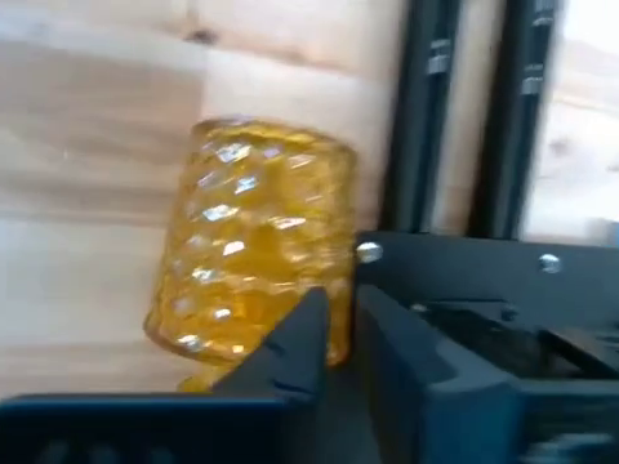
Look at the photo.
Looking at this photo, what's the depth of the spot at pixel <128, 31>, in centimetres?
I'd say 16.0 cm.
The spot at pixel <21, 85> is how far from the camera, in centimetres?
It's about 15.1 cm away.
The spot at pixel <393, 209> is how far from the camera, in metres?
The depth is 0.197 m.
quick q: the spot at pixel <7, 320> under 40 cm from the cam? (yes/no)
Yes.
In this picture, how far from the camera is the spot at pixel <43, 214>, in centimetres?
Estimated at 16.0 cm.
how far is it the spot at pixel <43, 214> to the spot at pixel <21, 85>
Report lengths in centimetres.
About 4.8 cm, straight-line.
